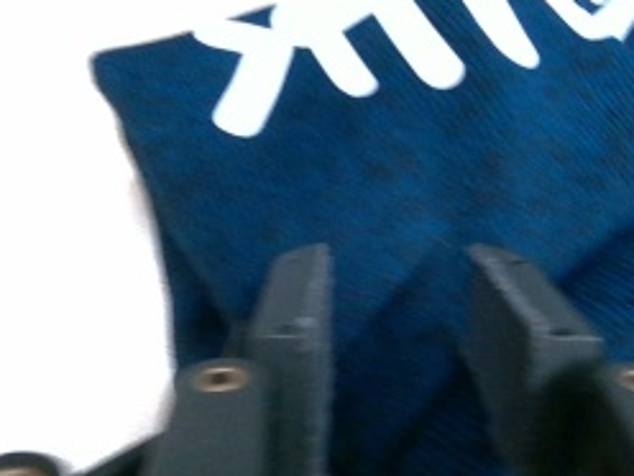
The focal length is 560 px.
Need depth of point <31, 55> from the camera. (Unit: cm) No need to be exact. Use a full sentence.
Along the camera's viewing axis, point <31, 55> is 19 centimeters out.
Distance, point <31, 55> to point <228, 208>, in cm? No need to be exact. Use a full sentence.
The Euclidean distance from point <31, 55> to point <228, 208> measures 10 centimeters.
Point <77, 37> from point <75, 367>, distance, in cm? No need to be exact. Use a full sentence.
The estimated distance from point <75, 367> to point <77, 37> is 11 centimeters.
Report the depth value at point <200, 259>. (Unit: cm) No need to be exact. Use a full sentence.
The depth at point <200, 259> is 14 centimeters.
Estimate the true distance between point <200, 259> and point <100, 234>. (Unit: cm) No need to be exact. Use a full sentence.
distance from point <200, 259> to point <100, 234> is roughly 4 centimeters
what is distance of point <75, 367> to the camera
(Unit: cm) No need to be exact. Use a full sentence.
Point <75, 367> lies at roughly 15 centimeters from the camera.
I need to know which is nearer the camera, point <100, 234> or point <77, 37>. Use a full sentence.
Between point <100, 234> and point <77, 37>, the one that comes first in depth is point <100, 234>.
